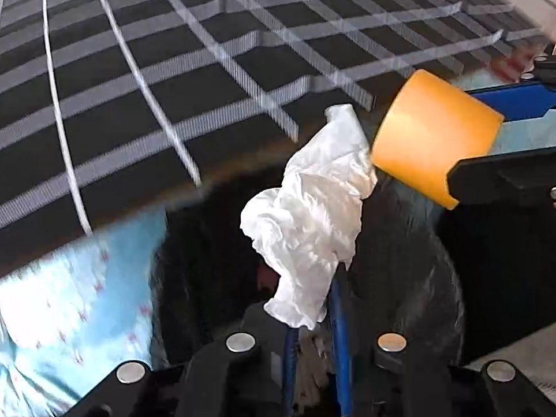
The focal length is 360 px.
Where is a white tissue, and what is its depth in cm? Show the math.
Pixel: (302, 225)
Edge pixels: (267, 190), (357, 233)
Apparent span = √((357 − 267)² + (233 − 190)²) = 100 px
True span ≈ 3.5 cm
Distance from the camera = focal length × true span ÷ apparent span = 360 × 3.5 ÷ 100 = 12.6 cm
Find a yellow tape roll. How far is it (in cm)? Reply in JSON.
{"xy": [433, 126], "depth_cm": 13.4}
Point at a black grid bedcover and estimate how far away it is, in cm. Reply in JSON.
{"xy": [96, 74], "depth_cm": 16.3}
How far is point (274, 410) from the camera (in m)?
0.069
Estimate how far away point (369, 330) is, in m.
0.086
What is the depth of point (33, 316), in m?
0.304
